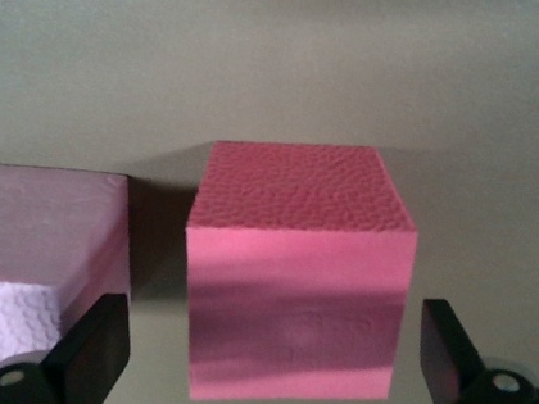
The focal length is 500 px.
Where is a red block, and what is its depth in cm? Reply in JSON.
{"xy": [302, 298], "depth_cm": 13.4}
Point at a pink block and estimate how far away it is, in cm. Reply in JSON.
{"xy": [8, 258], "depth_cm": 13.4}
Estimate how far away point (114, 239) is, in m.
0.170
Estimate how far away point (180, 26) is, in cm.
16.5
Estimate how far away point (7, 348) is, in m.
0.132
